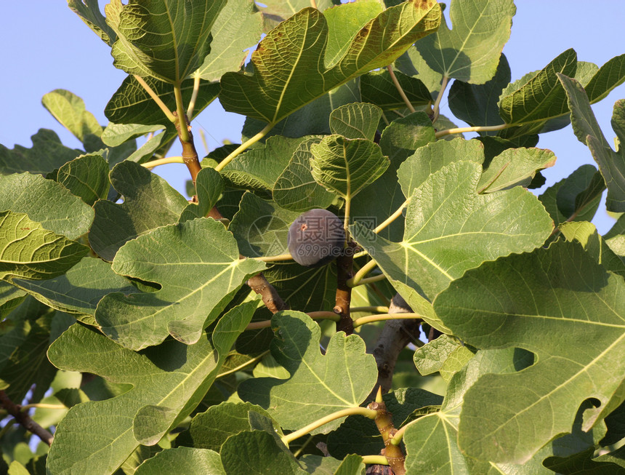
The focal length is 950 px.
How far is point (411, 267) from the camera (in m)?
0.696
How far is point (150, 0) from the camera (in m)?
0.699
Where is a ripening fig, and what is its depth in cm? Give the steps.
Location: (316, 238)
Endpoints: (293, 260), (337, 217)
Size in the image = sqrt((337 - 293)**2 + (260 - 217)**2) = 62 px
Physical size ~ 4.7 cm
Depth = focal length * physical size / size in the image = 950 * 4.7 / 62 = 72.0 cm
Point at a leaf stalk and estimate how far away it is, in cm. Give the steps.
Location: (327, 420)
Endpoints: (282, 438), (374, 410)
Size in the image = sqrt((374 - 282)**2 + (438 - 410)**2) = 96 px
Physical size ~ 7.0 cm
Depth = focal length * physical size / size in the image = 950 * 7.0 / 96 = 69.3 cm
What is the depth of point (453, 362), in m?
0.706
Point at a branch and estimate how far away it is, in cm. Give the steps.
Location: (393, 341)
Endpoints: (370, 396), (405, 300)
Size in the image = sqrt((405 - 370)**2 + (396 - 300)**2) = 102 px
Physical size ~ 9.3 cm
Depth = focal length * physical size / size in the image = 950 * 9.3 / 102 = 86.6 cm
